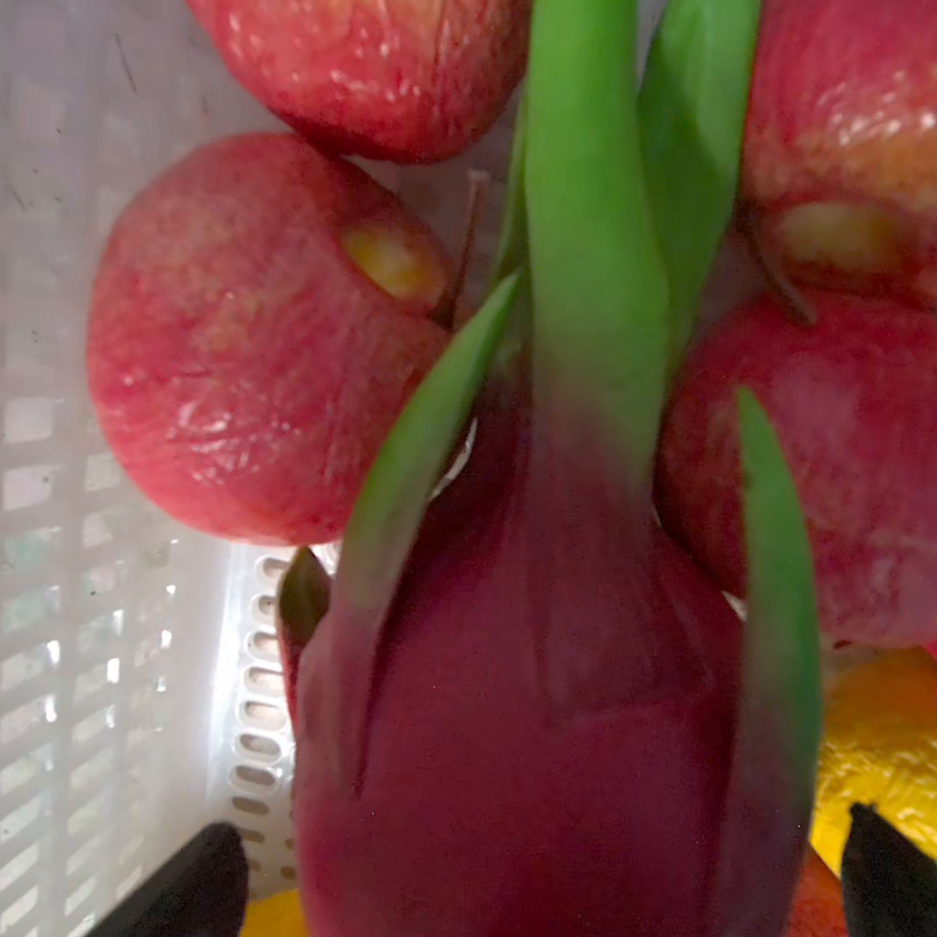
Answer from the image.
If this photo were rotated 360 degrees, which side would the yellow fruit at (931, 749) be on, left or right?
right

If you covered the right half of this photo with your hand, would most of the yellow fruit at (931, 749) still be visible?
no

